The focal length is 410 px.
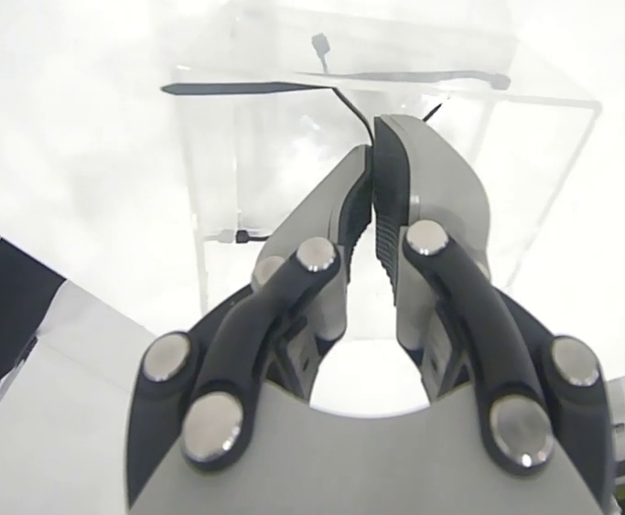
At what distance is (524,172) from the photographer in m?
0.14

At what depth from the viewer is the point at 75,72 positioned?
4.77 inches

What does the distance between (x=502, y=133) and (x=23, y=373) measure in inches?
68.42

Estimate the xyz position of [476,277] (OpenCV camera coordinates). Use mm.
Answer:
(32, 4, 80)

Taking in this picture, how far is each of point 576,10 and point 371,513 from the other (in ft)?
0.42

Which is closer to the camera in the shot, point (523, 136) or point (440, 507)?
point (440, 507)

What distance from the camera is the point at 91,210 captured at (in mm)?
164

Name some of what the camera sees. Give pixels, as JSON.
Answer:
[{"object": "long black zip tie", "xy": [264, 86]}, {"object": "thin black zip tie", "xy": [352, 108]}, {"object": "clear plastic stand", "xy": [557, 117]}]

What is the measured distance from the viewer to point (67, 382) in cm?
160.2

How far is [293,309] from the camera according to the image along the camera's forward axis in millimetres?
85

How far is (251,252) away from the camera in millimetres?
180

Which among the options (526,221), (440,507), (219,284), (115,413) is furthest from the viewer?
(115,413)

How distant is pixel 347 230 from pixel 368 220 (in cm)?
1.6

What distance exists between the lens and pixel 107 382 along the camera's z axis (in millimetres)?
1609

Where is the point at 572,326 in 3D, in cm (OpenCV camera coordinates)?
(14.2, 3.7, 22.3)

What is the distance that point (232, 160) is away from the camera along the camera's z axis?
5.67 inches

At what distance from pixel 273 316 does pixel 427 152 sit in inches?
2.14

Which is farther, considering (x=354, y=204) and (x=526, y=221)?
(x=526, y=221)
